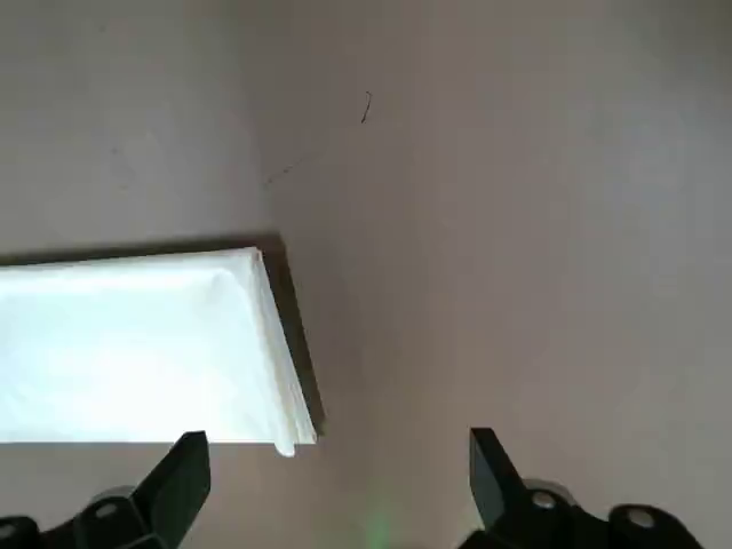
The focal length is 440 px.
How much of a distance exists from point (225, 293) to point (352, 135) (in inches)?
6.49

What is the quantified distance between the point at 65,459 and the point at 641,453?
0.654 metres

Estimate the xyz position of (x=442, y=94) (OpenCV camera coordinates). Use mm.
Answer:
(47, -115, 279)

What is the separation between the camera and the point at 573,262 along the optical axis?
0.327 m

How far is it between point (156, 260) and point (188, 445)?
27.9 cm

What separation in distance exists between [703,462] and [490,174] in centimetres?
36.0

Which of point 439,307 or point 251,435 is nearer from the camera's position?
point 439,307

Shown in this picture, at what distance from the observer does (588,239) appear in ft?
1.038

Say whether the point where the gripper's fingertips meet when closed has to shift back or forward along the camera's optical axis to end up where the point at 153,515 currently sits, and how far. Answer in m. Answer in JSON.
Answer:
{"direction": "back", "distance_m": 0.049}

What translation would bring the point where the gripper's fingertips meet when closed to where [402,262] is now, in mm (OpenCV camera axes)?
(35, -66, 190)

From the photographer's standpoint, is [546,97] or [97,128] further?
[97,128]

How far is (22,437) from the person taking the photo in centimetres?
52.6

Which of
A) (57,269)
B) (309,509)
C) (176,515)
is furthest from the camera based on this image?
(309,509)

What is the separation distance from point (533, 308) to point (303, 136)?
0.219 m

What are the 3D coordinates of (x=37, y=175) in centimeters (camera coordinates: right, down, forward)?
(-26.0, -7.9, 34.5)

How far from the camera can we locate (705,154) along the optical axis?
278 mm

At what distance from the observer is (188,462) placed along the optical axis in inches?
4.91

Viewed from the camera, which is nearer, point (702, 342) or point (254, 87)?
point (254, 87)

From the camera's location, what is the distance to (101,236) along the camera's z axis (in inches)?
14.53

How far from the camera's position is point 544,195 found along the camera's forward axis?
304 mm

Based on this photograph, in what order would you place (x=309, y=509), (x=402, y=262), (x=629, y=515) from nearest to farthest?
(x=629, y=515)
(x=402, y=262)
(x=309, y=509)

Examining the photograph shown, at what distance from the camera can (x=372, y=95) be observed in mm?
284

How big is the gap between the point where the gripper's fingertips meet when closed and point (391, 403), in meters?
0.281

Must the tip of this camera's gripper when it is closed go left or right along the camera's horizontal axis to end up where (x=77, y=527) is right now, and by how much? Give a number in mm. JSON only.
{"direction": "left", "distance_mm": 52}

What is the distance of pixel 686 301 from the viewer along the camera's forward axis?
333 mm

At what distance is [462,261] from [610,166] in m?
0.117

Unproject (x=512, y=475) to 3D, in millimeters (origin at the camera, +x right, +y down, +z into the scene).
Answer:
(36, 49, 109)
